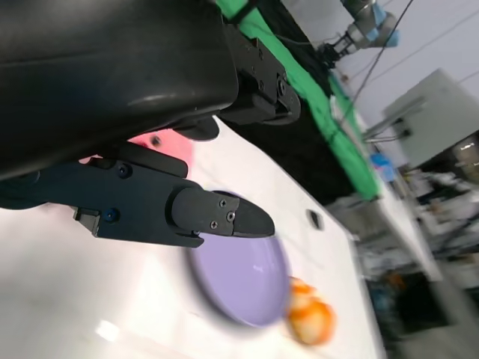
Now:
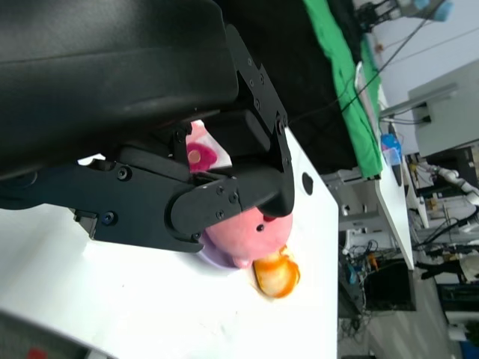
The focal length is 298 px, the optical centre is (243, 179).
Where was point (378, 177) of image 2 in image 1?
[377, 197]
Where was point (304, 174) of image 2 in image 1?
[309, 211]
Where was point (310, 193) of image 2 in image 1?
[320, 228]
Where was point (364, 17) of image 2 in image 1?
[325, 56]
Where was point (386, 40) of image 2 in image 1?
[350, 70]
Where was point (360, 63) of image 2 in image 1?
[333, 96]
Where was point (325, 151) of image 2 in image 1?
[321, 183]
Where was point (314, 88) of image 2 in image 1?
[298, 128]
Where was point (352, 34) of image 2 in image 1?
[318, 73]
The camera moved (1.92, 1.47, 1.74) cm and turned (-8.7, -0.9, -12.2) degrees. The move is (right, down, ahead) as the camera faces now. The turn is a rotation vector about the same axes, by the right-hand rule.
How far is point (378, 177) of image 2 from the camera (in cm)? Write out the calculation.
Match in image 1: (377, 197)
Lens distortion: small
Without the rotation = (377, 197) rotated by (8.7, 0.9, 12.2) degrees = (380, 181)
Disparity in y = 181 - 177 = 4 px, too small to triangulate
Estimated depth: about 114.1 cm
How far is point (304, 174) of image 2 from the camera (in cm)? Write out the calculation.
Match in image 1: (309, 211)
Lens distortion: small
Without the rotation = (309, 211) rotated by (8.7, 0.9, 12.2) degrees = (310, 180)
Disparity in x = 310 - 304 = 6 px, too small to triangulate
Estimated depth: about 76.2 cm
